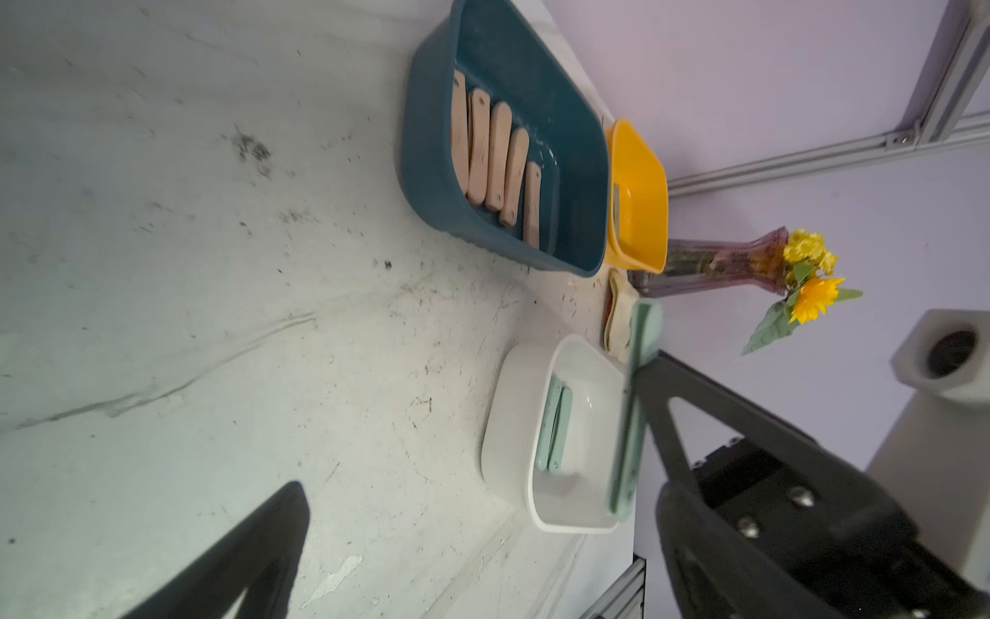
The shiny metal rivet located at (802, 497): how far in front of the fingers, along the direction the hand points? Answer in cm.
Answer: Around 1.9 cm.
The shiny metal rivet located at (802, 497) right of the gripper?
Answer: Yes.
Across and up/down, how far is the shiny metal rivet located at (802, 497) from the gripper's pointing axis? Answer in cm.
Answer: 11.3 cm right, 2.6 cm down.
